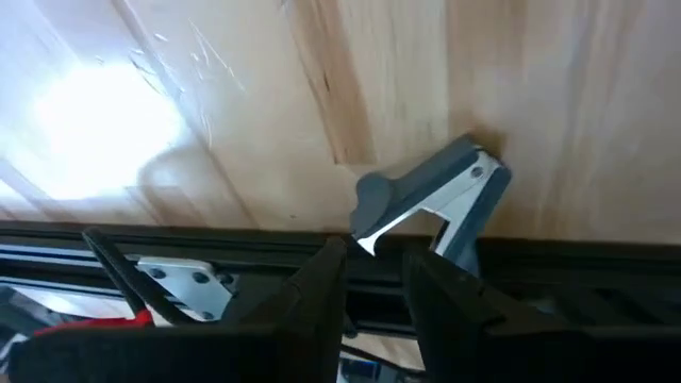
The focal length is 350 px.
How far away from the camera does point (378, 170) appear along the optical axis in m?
0.160

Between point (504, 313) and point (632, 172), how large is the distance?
0.377 ft

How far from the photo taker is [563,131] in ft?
0.425

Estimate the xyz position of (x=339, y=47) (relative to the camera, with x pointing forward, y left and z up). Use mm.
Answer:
(128, 1, 55)

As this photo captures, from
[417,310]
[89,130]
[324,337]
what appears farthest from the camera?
[89,130]

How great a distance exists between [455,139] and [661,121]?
6.9 cm

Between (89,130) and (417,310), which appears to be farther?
(89,130)

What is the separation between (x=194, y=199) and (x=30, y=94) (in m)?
0.096

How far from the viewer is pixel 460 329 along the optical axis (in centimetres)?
6.6

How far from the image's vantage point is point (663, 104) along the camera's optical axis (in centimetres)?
11.6

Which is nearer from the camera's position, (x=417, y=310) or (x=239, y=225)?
(x=417, y=310)

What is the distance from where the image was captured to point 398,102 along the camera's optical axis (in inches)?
5.44

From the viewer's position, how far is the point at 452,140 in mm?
139

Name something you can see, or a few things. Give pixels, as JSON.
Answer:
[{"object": "stapler remover", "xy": [431, 202]}]

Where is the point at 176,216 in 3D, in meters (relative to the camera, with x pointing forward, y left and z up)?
(0.217, 0.106, -0.014)

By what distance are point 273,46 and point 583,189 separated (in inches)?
5.50

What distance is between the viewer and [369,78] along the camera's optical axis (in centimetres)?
13.4

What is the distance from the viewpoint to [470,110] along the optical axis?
133 millimetres
